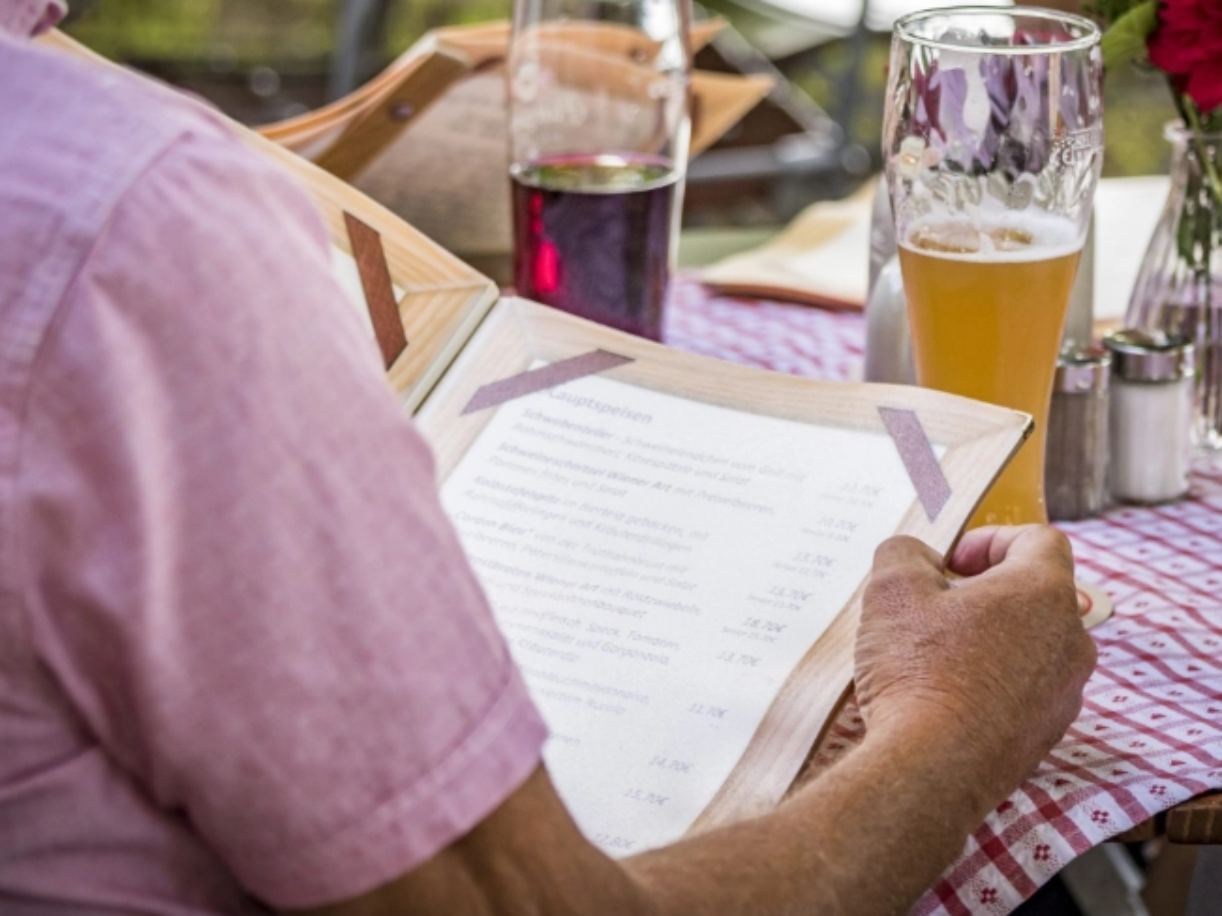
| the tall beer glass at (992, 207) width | 9 cm. |
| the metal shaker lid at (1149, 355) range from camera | 136 cm. |
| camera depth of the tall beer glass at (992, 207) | 125 cm. |
